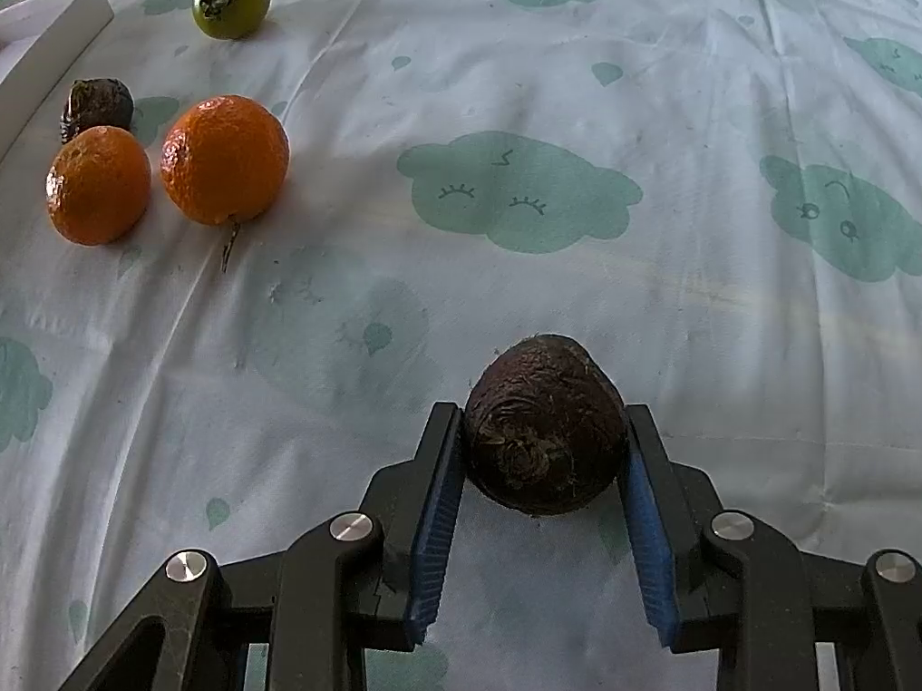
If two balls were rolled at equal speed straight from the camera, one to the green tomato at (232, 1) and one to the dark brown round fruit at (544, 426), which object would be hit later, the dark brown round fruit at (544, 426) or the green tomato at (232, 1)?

the green tomato

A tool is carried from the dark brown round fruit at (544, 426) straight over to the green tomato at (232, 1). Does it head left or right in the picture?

left

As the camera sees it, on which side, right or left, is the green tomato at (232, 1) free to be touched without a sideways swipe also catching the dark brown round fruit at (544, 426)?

left

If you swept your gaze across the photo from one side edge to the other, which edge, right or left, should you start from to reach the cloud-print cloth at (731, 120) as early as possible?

right

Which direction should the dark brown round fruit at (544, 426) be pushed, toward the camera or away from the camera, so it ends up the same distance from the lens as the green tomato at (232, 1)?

away from the camera

